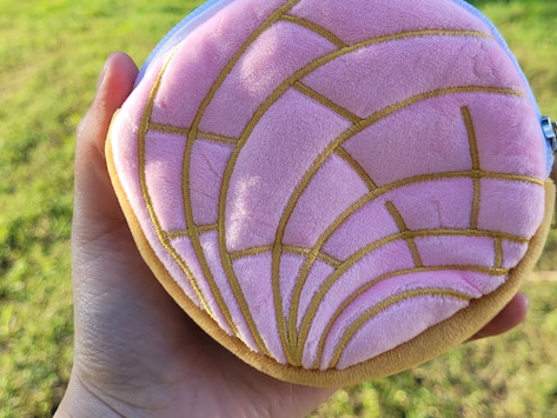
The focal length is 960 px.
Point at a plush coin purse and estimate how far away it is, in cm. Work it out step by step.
Position in the image: (337, 171)
Opposite edges: (114, 118), (549, 224)
Size in the image = sqrt((549 - 114)^2 + (224 - 118)^2) = 448 px
Real size ≈ 12.5 cm
Distance from the camera = focal length * real size / size in the image = 960 * 12.5 / 448 = 26.8 cm
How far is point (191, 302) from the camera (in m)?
0.27
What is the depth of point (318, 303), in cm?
27.2
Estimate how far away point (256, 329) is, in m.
0.27
